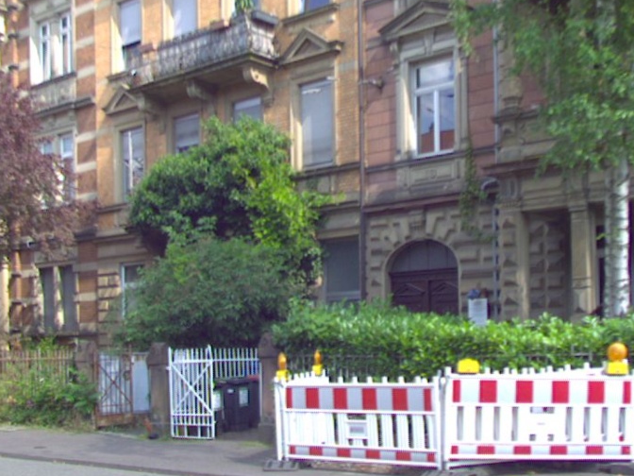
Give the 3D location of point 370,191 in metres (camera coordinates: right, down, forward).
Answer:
(1.14, -0.95, 20.55)

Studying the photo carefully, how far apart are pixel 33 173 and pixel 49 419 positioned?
658cm

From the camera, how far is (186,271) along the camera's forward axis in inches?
732

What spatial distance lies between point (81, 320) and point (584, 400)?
19.1 metres

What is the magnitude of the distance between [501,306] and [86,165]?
15.0 m

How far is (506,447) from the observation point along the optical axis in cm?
1014

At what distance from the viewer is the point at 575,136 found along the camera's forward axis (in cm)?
1280

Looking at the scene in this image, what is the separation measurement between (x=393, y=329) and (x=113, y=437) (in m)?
5.65

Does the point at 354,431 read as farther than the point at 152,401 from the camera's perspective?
No

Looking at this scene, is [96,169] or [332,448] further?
[96,169]

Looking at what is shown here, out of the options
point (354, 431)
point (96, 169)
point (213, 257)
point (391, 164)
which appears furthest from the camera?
point (96, 169)

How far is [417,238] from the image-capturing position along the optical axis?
64.4 feet

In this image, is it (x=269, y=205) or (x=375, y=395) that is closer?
(x=375, y=395)

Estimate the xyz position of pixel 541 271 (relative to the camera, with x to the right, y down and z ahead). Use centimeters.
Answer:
(415, 62, 1765)

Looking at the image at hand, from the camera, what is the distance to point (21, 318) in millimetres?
28770

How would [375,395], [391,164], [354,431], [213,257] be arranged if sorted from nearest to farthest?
[375,395]
[354,431]
[213,257]
[391,164]

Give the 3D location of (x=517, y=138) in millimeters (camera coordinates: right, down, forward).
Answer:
(3365, -1598, 16295)

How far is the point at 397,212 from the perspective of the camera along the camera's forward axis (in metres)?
20.0

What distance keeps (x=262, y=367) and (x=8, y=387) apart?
17.5ft

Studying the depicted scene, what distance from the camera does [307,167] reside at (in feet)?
71.9

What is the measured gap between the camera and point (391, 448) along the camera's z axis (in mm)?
12526

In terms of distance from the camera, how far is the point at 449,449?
32.7 feet

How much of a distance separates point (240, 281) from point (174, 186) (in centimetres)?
446
